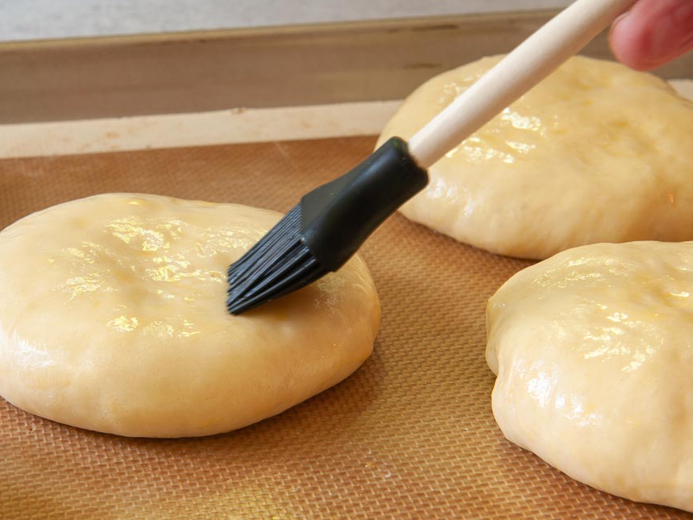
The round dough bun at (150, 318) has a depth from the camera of 38 centimetres.
